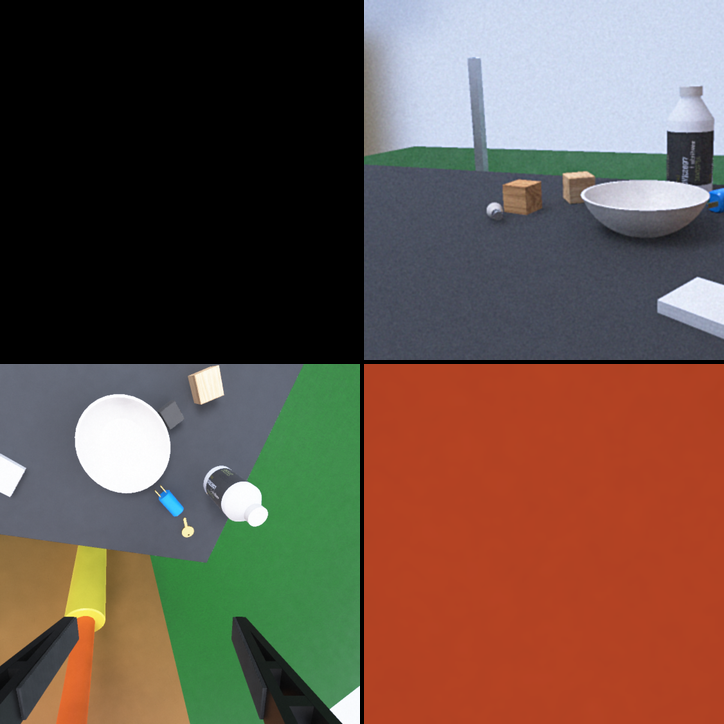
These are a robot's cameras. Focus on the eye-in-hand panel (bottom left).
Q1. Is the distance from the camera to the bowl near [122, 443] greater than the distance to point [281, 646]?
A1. No

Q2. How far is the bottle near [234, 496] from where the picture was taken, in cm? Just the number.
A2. 34.1

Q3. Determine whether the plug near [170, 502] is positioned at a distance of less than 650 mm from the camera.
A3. Yes

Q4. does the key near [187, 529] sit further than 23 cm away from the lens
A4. Yes

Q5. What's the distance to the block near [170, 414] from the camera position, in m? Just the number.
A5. 0.334

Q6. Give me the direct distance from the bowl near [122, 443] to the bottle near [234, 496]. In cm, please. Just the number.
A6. 19.2

